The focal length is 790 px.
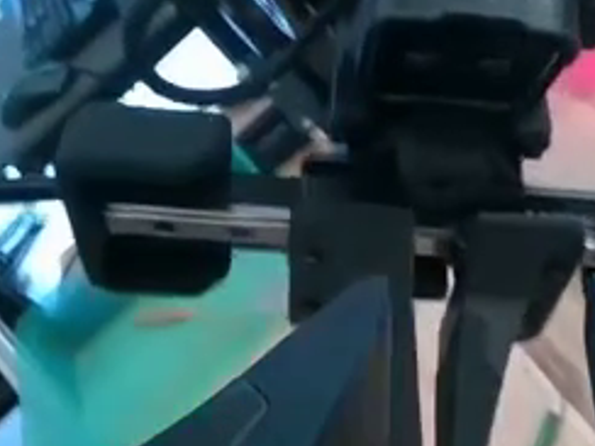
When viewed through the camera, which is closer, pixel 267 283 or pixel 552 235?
pixel 552 235

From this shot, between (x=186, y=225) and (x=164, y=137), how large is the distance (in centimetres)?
2.7

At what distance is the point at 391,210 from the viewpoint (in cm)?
19.9

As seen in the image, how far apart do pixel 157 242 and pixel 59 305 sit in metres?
0.545

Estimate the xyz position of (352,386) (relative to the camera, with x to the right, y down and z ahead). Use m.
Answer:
(0.005, 0.015, 0.075)

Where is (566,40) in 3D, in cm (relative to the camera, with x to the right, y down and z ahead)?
(6.5, -4.4, 18.0)

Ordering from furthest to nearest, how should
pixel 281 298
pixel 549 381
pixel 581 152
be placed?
pixel 281 298
pixel 581 152
pixel 549 381

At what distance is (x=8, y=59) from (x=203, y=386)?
0.783 metres

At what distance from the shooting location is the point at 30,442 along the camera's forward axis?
0.609 metres

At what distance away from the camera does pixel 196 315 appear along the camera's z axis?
689 millimetres

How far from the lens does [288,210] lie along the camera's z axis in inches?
8.86

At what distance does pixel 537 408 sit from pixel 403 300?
0.906 feet

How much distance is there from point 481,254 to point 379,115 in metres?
0.048

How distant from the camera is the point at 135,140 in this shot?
0.206m

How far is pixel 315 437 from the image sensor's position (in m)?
0.064

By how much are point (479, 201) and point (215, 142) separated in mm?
71

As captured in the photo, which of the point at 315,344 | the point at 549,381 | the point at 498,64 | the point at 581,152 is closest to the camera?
the point at 315,344

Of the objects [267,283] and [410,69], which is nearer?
[410,69]

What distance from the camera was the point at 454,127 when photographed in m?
0.210

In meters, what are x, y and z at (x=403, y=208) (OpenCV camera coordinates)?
(0.027, -0.004, 0.199)

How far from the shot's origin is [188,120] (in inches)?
8.36

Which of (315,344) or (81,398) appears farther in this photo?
(81,398)

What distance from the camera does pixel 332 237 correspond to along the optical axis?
20.3 centimetres
